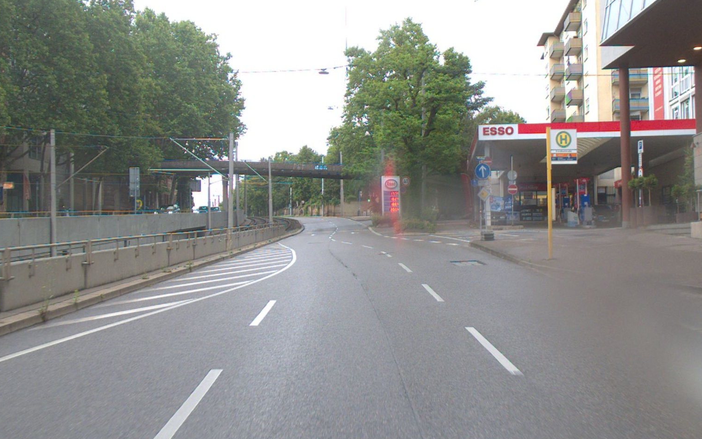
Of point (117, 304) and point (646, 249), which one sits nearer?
point (117, 304)

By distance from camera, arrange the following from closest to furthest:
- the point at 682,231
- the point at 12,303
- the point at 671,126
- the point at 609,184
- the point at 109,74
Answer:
the point at 12,303 → the point at 682,231 → the point at 671,126 → the point at 109,74 → the point at 609,184

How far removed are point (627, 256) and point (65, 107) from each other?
166 ft

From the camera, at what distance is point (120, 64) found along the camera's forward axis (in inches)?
2457

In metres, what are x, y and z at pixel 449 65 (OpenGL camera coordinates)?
(6.23, 9.25, -47.16)

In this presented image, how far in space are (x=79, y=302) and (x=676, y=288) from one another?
34.8ft

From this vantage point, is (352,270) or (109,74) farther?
(109,74)

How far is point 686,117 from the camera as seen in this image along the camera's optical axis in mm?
46422

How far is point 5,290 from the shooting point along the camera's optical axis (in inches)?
428

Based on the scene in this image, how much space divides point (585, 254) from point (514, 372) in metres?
13.6

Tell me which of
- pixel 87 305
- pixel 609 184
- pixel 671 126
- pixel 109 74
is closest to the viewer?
pixel 87 305

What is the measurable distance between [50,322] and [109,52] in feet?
169

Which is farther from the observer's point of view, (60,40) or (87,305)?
(60,40)

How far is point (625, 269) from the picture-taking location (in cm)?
1646

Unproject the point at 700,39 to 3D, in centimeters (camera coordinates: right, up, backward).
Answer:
(1295, 635, -2733)

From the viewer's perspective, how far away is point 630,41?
27.4 m

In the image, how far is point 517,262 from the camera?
2025 cm

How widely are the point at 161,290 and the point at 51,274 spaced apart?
3.04 meters

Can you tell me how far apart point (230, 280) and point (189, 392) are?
1087cm

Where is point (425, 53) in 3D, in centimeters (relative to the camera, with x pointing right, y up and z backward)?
(496, 1056, -5002)

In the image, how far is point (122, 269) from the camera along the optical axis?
16.4m

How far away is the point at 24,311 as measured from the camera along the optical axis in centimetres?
1073

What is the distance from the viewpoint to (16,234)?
3044 centimetres
